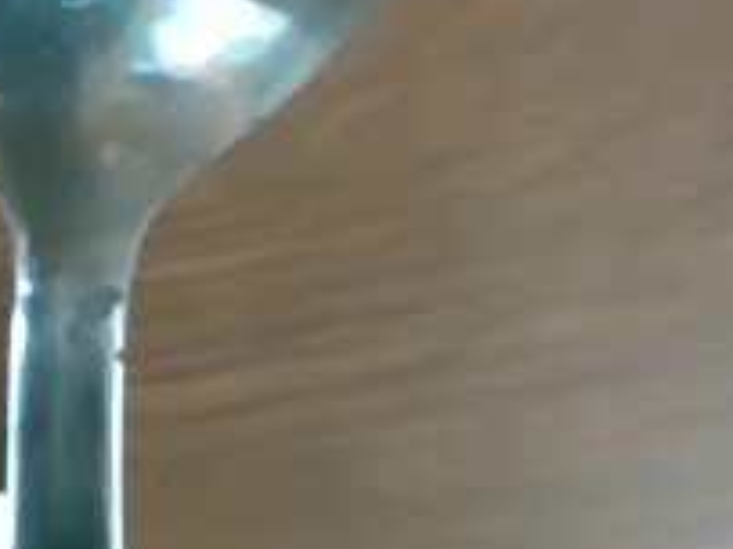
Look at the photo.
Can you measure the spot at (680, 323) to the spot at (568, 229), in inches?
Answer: Roughly 0.9 in.
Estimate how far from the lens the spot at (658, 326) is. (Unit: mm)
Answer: Roughly 202 mm.
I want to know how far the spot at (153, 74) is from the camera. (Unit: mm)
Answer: Roughly 77 mm.
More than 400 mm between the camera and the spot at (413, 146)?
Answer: No.
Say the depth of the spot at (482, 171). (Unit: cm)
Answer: Roughly 20.0 cm.
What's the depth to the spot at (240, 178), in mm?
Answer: Roughly 202 mm.
